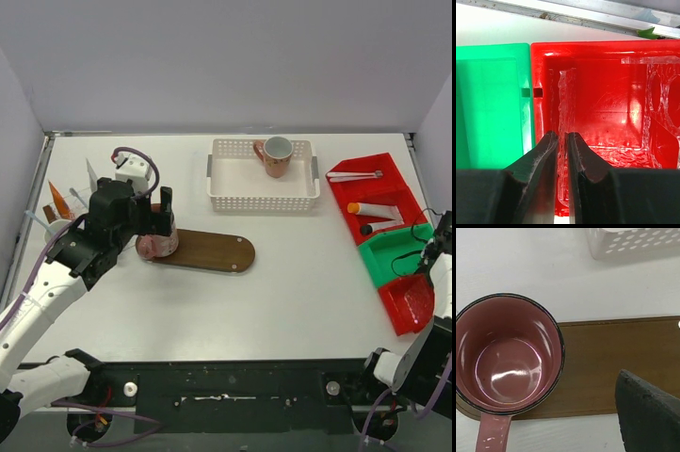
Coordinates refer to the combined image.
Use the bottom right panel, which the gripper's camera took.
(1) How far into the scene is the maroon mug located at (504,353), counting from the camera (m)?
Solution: 0.343
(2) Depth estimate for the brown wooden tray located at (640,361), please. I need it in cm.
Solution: 36.7
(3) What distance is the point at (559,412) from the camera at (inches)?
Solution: 13.5
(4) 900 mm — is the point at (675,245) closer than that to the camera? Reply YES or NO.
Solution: YES
